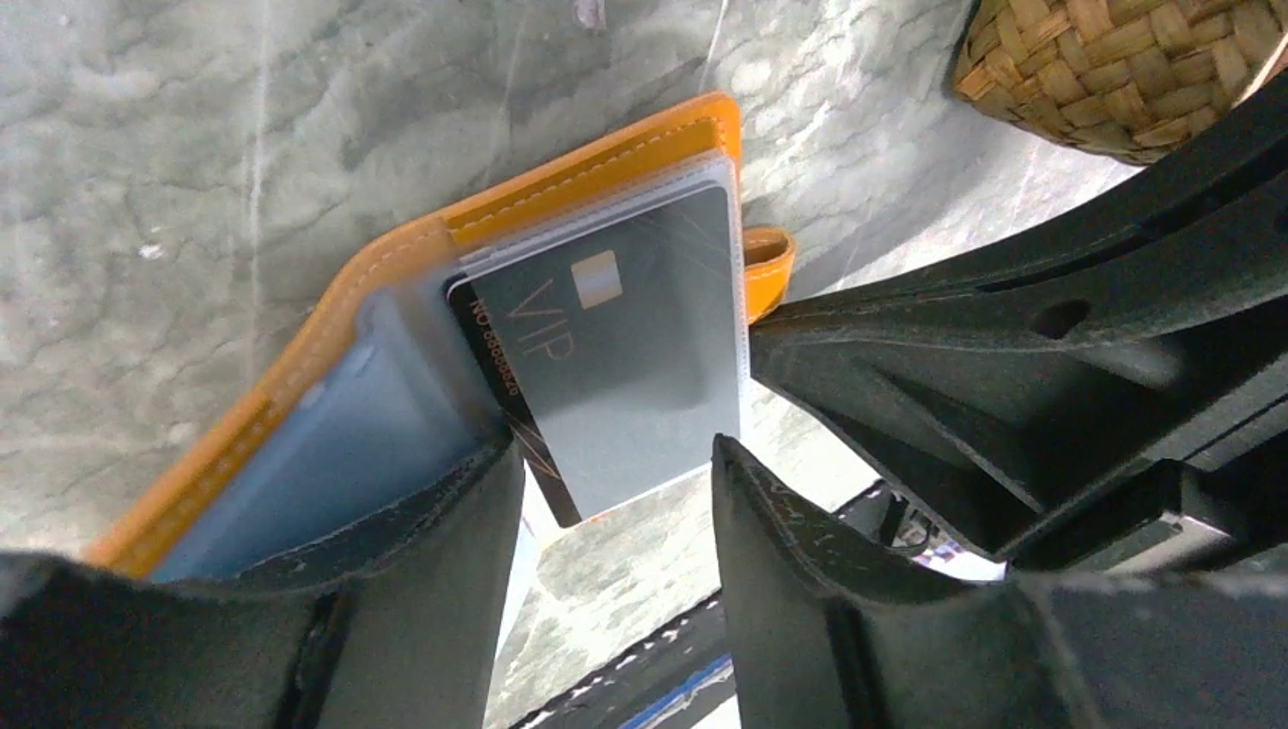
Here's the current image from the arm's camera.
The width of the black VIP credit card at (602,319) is 5.3 cm.
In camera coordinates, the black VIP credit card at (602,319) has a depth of 12.6 cm.
